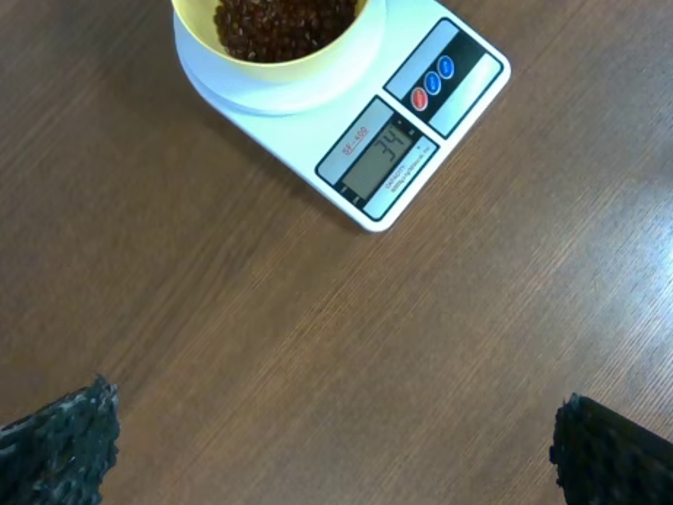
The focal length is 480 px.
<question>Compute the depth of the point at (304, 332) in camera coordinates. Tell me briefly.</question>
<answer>Looks like 32.3 cm.</answer>
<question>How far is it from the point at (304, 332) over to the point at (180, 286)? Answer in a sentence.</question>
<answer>My estimate is 9.3 cm.</answer>
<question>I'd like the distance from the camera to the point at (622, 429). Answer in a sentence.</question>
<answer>That's 7.8 cm.</answer>
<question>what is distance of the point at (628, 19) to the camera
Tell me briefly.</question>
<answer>About 33.7 cm.</answer>
